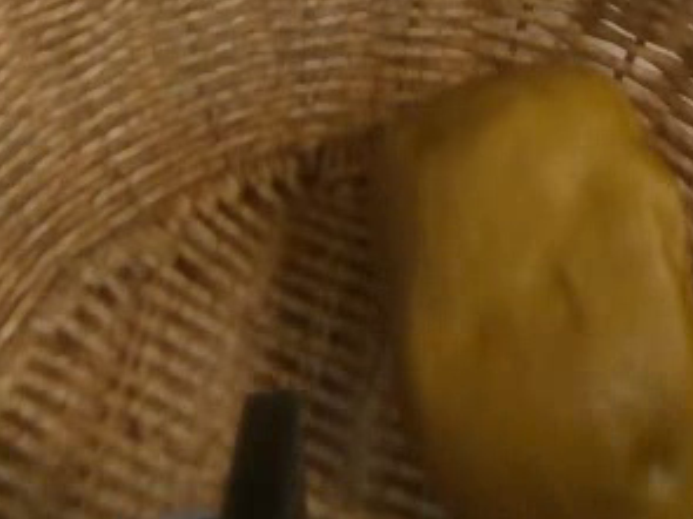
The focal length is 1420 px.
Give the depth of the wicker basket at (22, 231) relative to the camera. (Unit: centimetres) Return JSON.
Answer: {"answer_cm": 27.4}
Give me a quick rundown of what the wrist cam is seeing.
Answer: The view looks down into a woven wicker basket. A lumpy yellow-brown item, likely a potato, sits on the right, and a dark finger-like piece pokes in at the bottom edge. The image is dim and somewhat blurry.
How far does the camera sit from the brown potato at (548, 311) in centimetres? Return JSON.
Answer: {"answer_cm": 25.3}
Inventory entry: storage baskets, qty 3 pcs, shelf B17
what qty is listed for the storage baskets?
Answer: 3 pcs
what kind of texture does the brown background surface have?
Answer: woven wicker
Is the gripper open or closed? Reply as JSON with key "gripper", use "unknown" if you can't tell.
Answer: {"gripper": "unknown"}
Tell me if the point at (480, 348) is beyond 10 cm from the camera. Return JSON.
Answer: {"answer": true}
